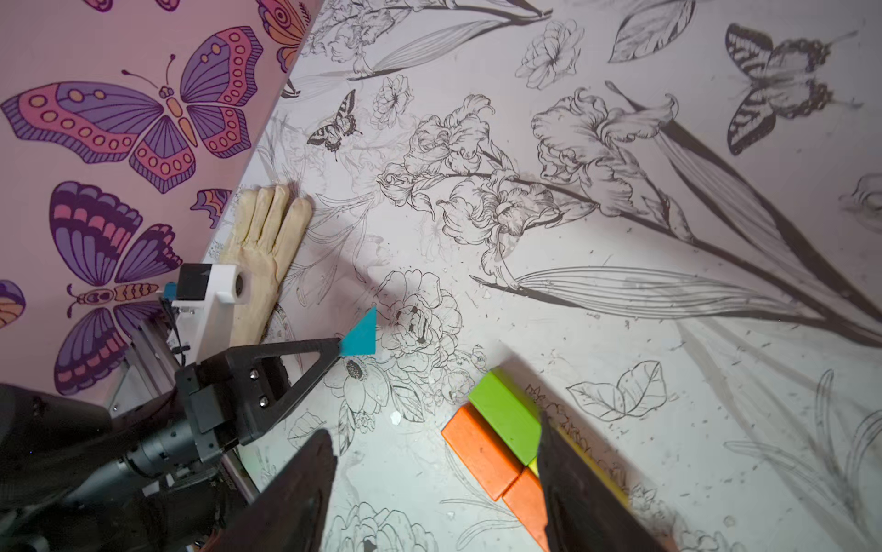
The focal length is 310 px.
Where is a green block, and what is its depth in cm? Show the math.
Position in the image: (497, 397)
Edges: (494, 430), (530, 399)
Span in pixels = sqrt((530 - 494)**2 + (430 - 399)**2) = 48 px
Real span ~ 3.5 cm
Distance = focal length * real span / span in pixels = 310 * 3.5 / 48 = 22.6 cm
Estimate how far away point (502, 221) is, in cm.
28.9
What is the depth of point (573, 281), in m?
0.256
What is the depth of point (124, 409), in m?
0.501
